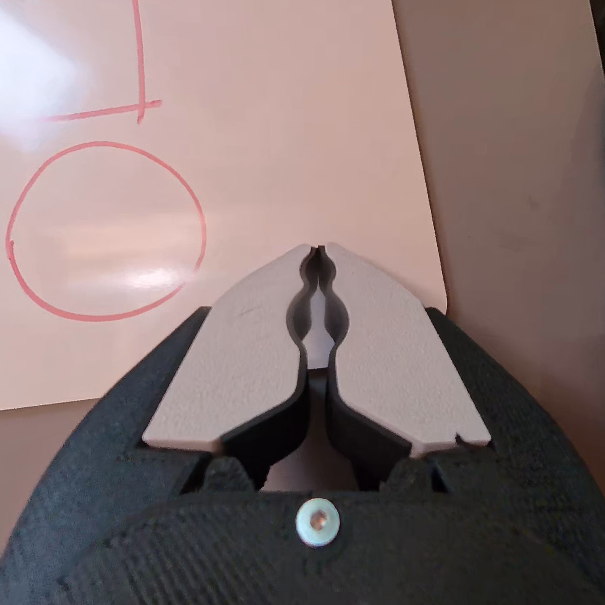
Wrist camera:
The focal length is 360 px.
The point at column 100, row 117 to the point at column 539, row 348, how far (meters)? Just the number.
0.213
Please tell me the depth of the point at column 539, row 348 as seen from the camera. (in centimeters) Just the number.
13.5
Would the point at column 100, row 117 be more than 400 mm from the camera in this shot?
No
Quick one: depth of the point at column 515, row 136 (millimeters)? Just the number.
138
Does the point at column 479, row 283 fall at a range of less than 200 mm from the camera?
Yes
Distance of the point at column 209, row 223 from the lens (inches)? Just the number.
6.1
